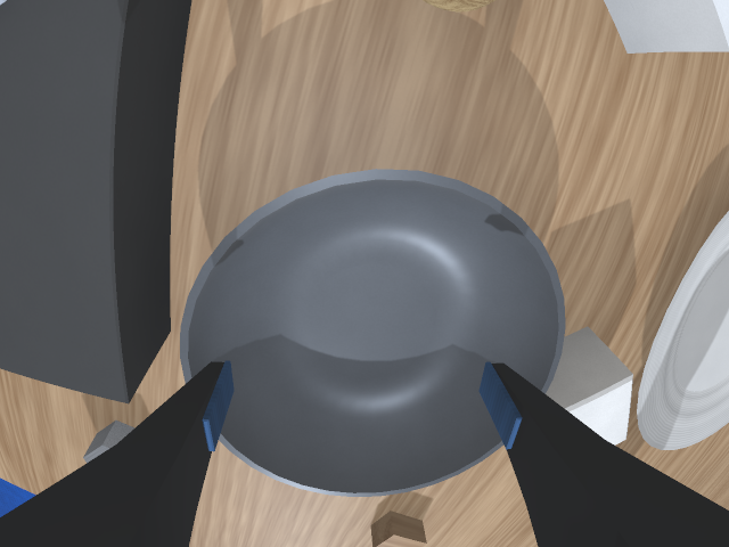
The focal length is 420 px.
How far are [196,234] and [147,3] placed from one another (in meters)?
0.090

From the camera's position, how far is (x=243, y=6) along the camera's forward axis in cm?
12.2

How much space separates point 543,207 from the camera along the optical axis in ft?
0.535

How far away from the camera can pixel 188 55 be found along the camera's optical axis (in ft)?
0.416

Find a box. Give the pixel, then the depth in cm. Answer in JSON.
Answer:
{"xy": [38, 184], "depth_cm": 9.0}

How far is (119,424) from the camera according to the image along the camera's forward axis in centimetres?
18.7

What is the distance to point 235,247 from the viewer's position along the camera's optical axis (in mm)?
126

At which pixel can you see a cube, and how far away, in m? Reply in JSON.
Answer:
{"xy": [594, 385], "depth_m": 0.155}

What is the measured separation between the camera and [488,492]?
235 millimetres

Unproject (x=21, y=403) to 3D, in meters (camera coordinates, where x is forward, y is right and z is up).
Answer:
(0.181, -0.203, -0.080)

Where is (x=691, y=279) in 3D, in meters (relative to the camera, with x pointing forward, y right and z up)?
(0.169, 0.168, -0.003)

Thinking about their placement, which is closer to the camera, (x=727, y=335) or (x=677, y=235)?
(x=677, y=235)

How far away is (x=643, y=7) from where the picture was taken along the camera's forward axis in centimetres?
11.1

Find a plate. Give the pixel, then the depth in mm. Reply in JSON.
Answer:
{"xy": [727, 319], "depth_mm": 199}

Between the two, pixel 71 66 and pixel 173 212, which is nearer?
pixel 71 66

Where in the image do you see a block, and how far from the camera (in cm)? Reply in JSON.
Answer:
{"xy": [398, 531], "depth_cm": 22.0}

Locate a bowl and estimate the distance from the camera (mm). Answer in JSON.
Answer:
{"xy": [373, 328], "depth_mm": 173}

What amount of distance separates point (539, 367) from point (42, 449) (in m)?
0.290

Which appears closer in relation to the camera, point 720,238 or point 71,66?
point 71,66

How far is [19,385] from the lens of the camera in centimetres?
17.6

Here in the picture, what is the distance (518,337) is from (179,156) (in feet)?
0.494

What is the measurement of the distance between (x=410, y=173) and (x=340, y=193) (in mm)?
25
